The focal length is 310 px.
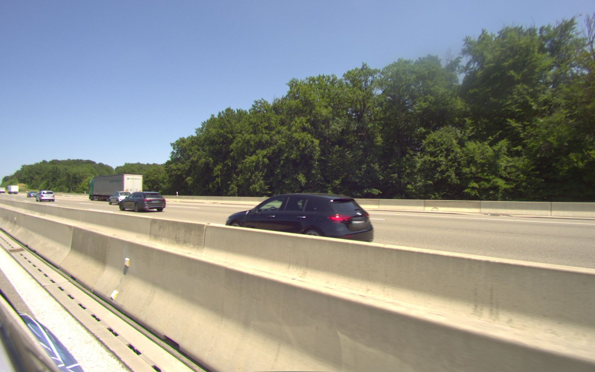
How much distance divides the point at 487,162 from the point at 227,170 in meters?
55.1

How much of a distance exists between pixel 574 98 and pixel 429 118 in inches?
1020

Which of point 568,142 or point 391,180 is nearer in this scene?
point 568,142

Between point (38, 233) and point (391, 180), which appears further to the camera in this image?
point (391, 180)

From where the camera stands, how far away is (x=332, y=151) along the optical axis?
56527 millimetres

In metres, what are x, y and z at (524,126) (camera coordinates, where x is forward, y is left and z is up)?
(36.39, -27.28, 6.69)

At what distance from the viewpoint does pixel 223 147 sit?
243 ft

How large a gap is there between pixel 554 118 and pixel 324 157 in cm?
3191

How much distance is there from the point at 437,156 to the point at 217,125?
51107mm

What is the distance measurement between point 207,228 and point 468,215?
1535 cm

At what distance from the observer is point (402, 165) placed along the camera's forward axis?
50.6 meters

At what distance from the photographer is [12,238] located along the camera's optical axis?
997 centimetres

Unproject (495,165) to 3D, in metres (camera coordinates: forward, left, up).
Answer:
(34.79, -22.85, 2.19)

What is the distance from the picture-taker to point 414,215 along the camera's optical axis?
19.5 metres

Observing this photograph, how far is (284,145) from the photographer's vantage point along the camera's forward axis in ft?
173

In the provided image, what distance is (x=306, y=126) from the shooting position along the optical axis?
51.8 m

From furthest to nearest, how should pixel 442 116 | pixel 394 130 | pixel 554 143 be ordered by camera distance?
pixel 442 116 > pixel 394 130 > pixel 554 143

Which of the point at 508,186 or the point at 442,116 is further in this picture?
the point at 442,116

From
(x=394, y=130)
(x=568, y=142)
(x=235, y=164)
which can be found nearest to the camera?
(x=568, y=142)

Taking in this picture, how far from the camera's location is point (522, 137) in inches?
1468

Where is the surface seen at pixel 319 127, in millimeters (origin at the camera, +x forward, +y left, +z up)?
(52971, -4569, 9521)

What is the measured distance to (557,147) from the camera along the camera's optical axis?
1191 inches

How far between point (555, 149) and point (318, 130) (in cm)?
3355
